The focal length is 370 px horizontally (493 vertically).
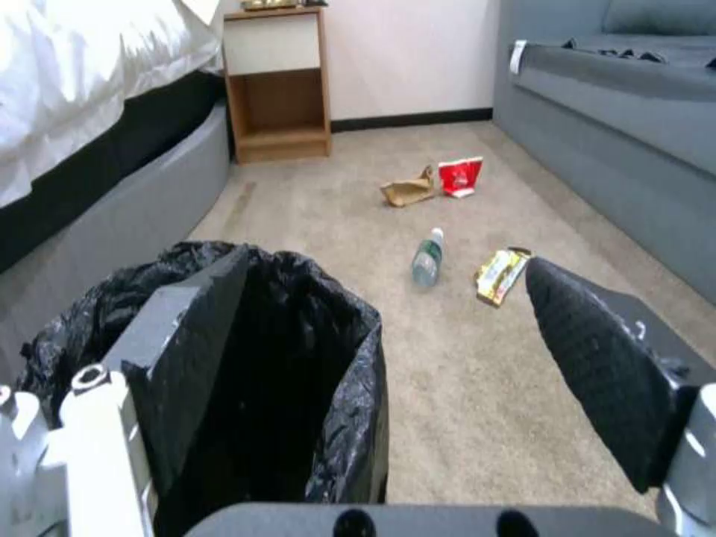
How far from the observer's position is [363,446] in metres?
0.200

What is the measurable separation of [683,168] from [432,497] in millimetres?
746

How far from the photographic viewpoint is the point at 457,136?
1.704 meters

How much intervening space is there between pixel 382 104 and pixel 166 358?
6.133ft

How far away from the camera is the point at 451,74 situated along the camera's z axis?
5.879 ft

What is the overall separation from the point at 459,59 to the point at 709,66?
1168 mm

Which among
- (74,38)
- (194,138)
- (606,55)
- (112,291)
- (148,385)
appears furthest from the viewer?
(194,138)

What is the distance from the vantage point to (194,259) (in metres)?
0.338

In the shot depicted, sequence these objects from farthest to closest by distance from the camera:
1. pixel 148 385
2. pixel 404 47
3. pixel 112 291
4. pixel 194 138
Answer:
pixel 404 47
pixel 194 138
pixel 112 291
pixel 148 385

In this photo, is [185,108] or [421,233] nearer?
[421,233]

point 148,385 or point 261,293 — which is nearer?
point 148,385

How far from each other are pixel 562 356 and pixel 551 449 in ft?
1.592

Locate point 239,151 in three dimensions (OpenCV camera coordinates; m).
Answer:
(-0.508, -0.378, 1.557)

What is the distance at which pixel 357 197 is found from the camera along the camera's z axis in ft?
4.050

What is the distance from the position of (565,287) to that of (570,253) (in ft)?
2.976

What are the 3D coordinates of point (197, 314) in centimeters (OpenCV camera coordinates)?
(-4.5, 1.0, 10.2)

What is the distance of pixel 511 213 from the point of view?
42.45 inches

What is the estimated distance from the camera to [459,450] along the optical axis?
20.70 inches

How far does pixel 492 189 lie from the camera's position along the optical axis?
4.001 ft

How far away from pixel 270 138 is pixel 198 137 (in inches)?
18.19

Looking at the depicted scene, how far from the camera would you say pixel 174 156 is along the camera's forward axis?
3.368 feet

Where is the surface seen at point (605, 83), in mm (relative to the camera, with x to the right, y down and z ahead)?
(667, -376, 967)

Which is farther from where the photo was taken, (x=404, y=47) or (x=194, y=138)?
(x=404, y=47)
